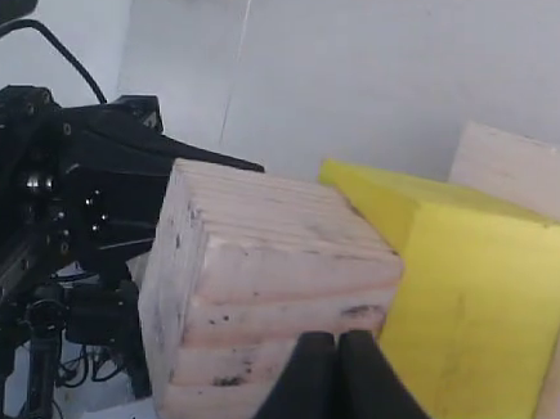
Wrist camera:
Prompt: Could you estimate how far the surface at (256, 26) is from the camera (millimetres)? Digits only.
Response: 773

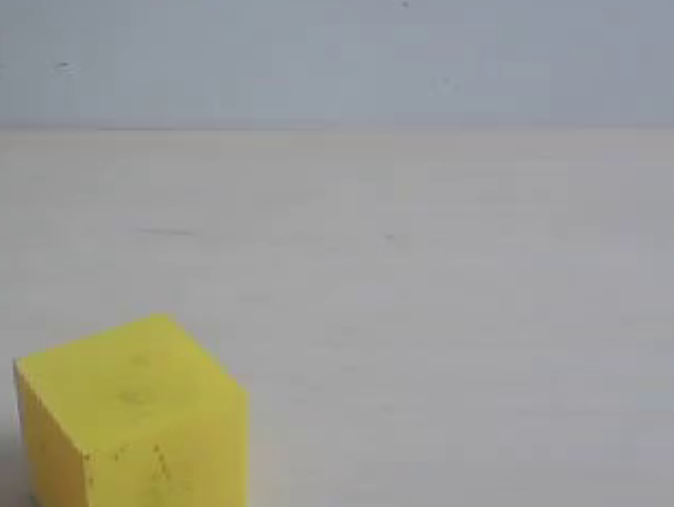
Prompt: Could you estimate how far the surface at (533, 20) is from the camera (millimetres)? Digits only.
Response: 660

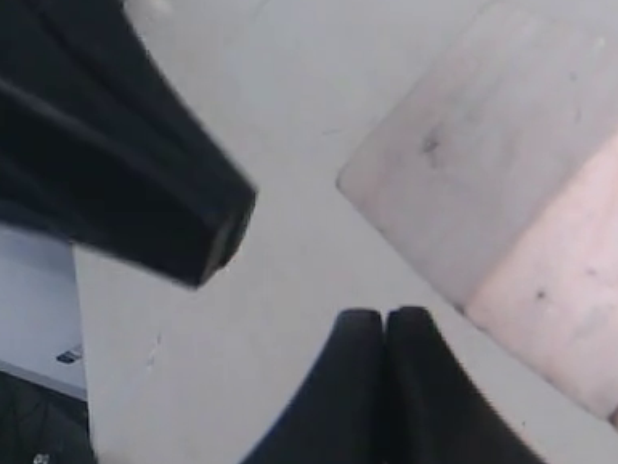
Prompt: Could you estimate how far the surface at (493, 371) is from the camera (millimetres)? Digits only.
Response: 376

